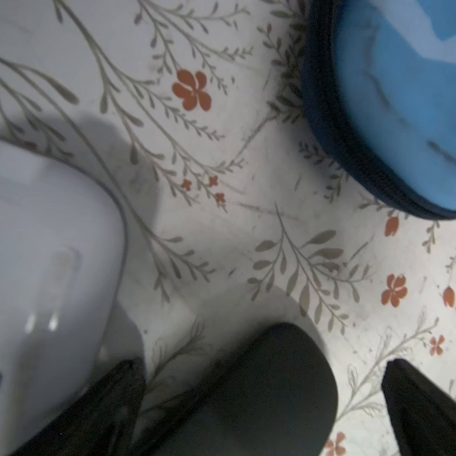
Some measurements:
Prompt: The black mouse @ (x=251, y=394) stays where it is. Does the blue case @ (x=448, y=98) need to move up or down in the image to get there?
Response: down

Prompt: Which way across the photo must the blue case @ (x=448, y=98) be dragged so that it reaches the black mouse @ (x=251, y=394)? Answer right or left.
Response: left

